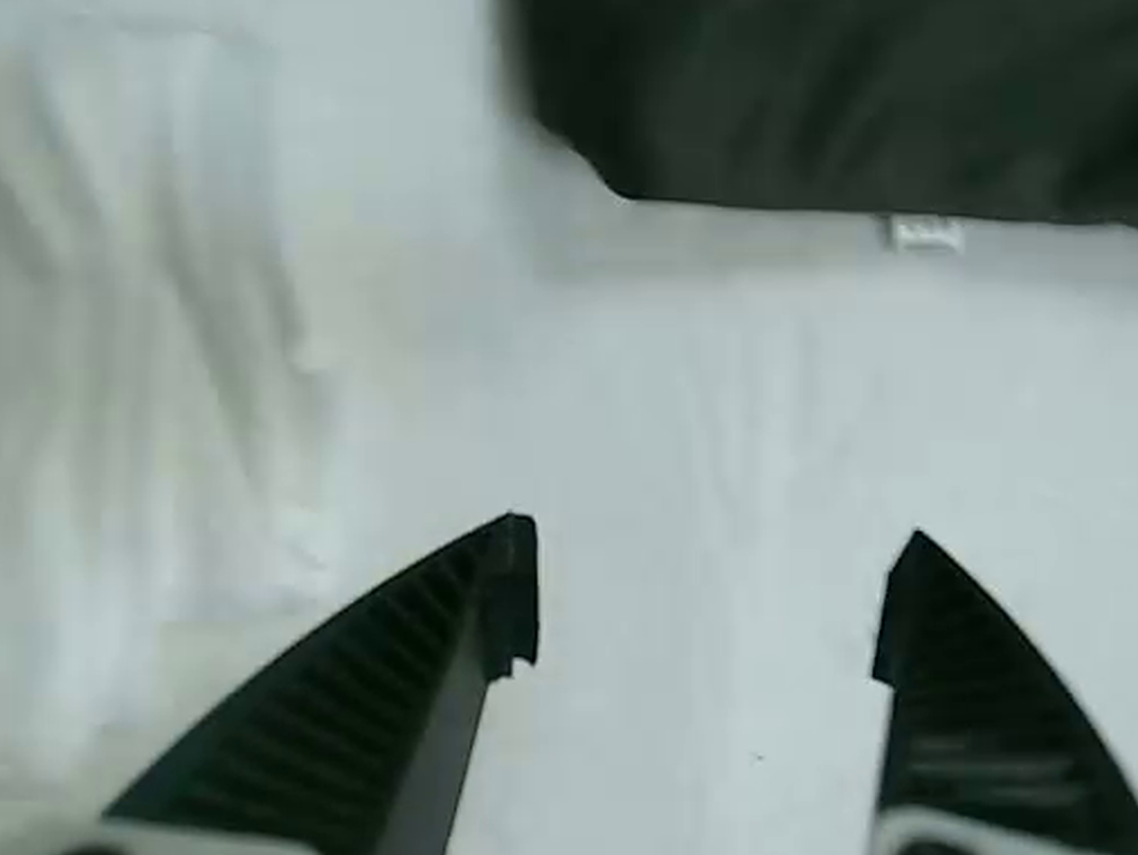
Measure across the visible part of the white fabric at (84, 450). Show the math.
True size ≈ 14.5 cm
Endpoints: (84, 12), (84, 748)
Size in the image = 748 − 12 = 736 px
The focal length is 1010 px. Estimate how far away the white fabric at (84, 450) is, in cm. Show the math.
Depth = focal length × true size / size in the image = 1010 × 14.5 / 736 = 19.9 cm
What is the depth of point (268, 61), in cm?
19.7
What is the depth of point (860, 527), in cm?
21.2
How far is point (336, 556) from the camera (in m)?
0.206
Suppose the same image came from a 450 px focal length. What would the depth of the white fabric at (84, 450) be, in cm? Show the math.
Depth = focal length × true size / size in the image = 450 × 14.5 / 736 = 8.9 cm
